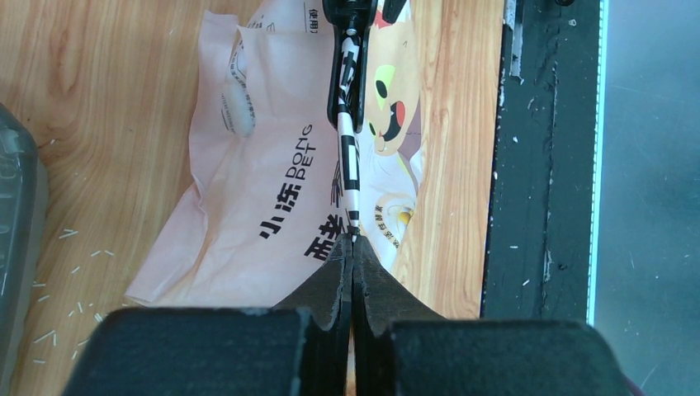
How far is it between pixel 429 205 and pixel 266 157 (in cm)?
17.9

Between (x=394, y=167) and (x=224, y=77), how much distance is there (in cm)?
11.5

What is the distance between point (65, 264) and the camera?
0.814 feet

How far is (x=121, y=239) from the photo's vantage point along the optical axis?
10.17 inches

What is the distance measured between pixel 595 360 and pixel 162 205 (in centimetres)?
28.9

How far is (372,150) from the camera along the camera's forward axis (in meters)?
0.191

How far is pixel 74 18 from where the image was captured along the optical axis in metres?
0.261

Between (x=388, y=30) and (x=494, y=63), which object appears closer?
(x=388, y=30)

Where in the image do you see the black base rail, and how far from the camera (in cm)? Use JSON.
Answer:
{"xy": [536, 165], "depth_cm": 35.6}

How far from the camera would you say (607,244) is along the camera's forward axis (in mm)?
370

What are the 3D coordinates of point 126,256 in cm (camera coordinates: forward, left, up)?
(25.8, 16.8, -4.1)

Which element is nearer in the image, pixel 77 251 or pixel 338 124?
pixel 338 124

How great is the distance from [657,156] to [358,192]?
0.432 metres

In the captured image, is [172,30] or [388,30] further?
[172,30]

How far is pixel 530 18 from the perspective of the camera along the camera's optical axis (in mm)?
369

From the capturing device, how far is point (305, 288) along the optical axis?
0.093 meters

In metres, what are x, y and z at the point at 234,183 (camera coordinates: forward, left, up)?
(0.193, 0.066, 0.010)

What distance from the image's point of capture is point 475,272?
33.2 cm
